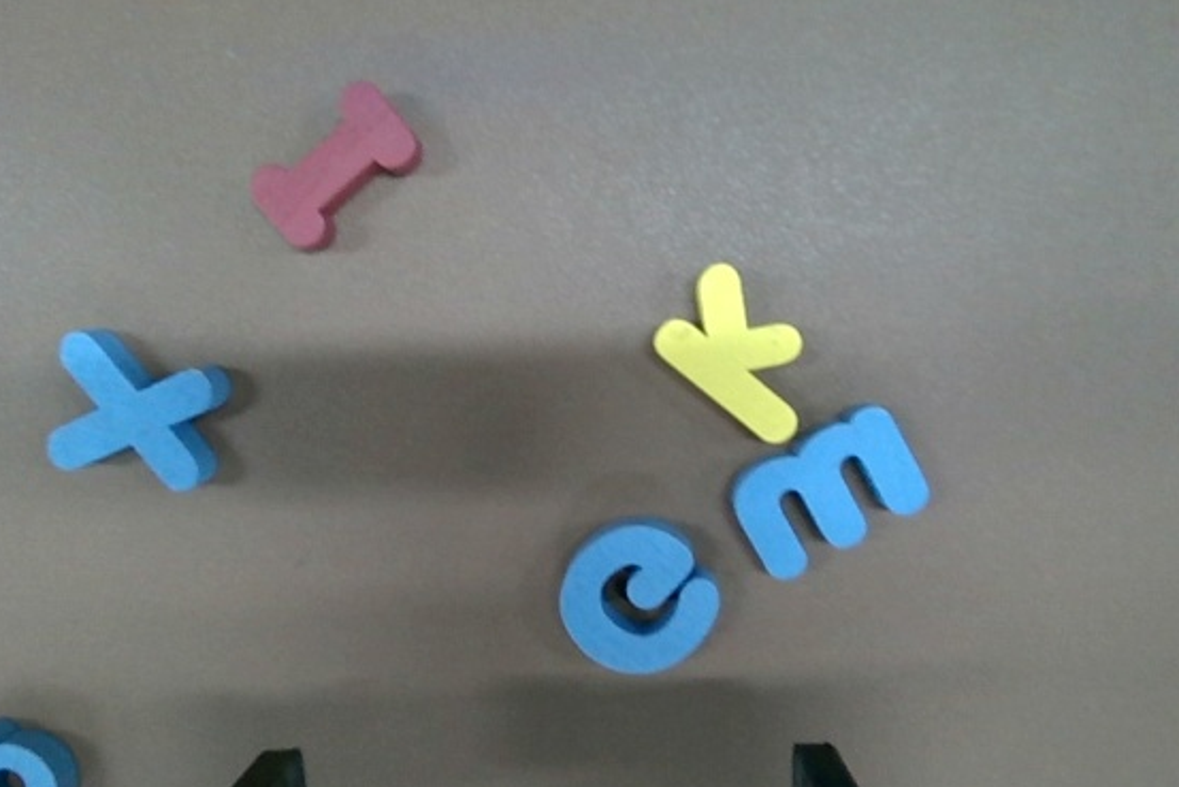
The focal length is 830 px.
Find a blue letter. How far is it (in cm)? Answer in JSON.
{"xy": [647, 551], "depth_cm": 16.9}
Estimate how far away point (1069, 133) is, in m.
0.158
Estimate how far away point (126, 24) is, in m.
0.157
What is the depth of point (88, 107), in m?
0.160
